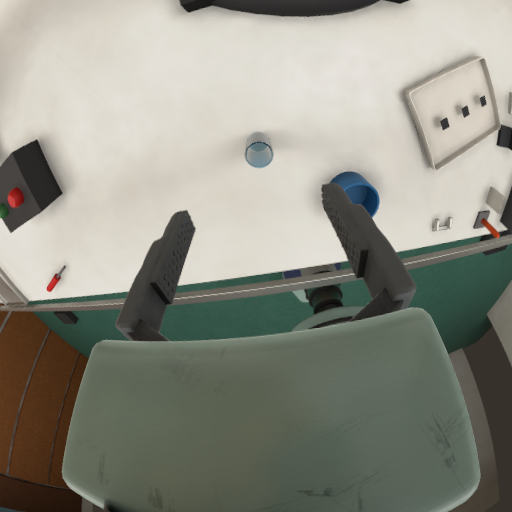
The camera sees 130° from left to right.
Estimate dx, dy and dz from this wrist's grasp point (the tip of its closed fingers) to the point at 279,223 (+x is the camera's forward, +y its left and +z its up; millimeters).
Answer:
(254, -41, 27)

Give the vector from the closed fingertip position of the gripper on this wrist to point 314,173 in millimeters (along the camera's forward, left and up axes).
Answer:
(192, -91, 98)

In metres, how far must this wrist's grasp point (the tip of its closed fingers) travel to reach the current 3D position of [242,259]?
0.312

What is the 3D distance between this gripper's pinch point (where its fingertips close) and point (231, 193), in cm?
22.9

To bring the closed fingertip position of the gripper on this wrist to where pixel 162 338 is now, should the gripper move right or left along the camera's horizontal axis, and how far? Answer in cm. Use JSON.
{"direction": "left", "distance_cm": 3.0}

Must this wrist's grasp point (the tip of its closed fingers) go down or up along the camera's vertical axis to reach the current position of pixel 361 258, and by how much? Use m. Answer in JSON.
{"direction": "down", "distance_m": 0.030}

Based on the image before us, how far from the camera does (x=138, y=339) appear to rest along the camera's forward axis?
0.068 meters

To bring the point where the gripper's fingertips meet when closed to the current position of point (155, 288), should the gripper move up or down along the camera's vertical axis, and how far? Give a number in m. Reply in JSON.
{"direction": "down", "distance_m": 0.043}

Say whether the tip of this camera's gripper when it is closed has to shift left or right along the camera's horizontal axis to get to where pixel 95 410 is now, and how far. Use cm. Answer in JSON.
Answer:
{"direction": "left", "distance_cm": 3.5}

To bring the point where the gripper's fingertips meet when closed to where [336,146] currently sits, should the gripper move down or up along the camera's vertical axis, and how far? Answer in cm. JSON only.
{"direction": "up", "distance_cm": 13.3}

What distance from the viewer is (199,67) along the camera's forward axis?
0.709 ft

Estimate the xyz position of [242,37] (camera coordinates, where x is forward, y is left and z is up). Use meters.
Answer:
(0.190, 0.017, 0.278)

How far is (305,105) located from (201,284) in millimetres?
1527

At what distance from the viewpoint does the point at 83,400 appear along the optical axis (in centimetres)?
3.4

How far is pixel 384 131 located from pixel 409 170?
3.52 inches

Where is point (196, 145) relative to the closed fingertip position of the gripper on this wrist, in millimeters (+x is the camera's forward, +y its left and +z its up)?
(161, 86, 131)

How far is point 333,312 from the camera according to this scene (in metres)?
0.638

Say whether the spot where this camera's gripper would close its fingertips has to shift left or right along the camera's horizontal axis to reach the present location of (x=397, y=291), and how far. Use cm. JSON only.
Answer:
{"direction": "right", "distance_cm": 4.4}

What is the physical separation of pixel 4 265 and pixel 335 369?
3.414ft

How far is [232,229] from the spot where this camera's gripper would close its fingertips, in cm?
26.5
